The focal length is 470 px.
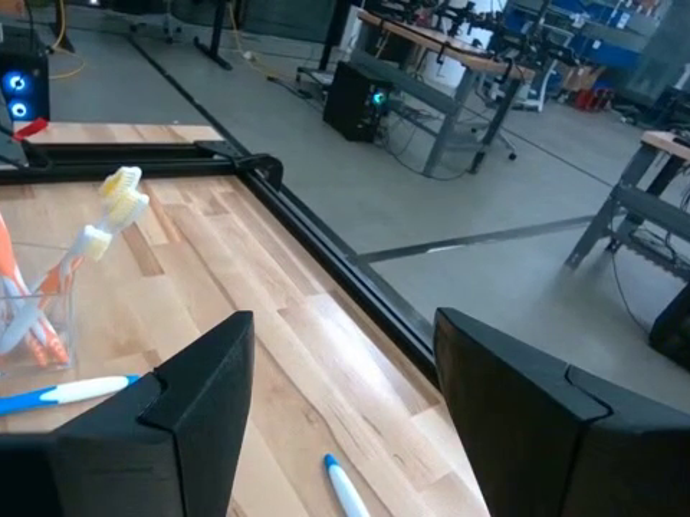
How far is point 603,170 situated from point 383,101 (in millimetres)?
2373

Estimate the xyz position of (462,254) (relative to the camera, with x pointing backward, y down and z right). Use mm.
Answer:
(-2619, -21, 633)

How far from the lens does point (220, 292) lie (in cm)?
48.0

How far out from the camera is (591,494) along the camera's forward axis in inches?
2.53

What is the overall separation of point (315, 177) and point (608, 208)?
66.60 inches

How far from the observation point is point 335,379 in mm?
431

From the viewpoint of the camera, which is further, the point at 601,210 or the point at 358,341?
the point at 601,210

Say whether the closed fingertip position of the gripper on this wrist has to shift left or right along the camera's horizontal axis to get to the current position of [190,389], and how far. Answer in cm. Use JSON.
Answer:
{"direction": "left", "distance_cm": 2.4}

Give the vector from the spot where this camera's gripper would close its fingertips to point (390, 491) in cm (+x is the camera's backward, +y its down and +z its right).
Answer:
(-24.7, 15.9, 3.2)

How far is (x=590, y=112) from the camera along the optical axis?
6062 millimetres

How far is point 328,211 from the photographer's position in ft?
8.466

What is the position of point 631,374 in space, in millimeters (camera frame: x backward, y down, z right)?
(-2163, 511, 1262)

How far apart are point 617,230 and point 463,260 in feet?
3.554

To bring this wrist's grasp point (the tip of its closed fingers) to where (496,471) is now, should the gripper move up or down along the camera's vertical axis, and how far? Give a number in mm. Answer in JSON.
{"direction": "down", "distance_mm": 22}

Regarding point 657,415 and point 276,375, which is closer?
point 657,415

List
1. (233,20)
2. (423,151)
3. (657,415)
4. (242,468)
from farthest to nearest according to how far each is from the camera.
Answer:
(233,20) → (423,151) → (242,468) → (657,415)

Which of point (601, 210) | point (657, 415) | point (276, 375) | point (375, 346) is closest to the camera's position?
point (657, 415)

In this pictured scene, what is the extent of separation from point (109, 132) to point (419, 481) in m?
0.636

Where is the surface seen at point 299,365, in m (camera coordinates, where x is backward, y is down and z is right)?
(-0.433, 0.099, -0.043)

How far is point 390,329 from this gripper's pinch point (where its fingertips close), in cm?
40.1

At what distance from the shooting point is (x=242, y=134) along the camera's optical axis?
3.148 m

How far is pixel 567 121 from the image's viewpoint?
222.28 inches

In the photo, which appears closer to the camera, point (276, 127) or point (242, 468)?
point (242, 468)

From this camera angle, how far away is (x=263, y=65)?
186.95 inches

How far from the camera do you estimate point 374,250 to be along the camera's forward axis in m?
2.382

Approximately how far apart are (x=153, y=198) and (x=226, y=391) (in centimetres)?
56.2

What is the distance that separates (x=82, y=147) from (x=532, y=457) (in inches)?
26.75
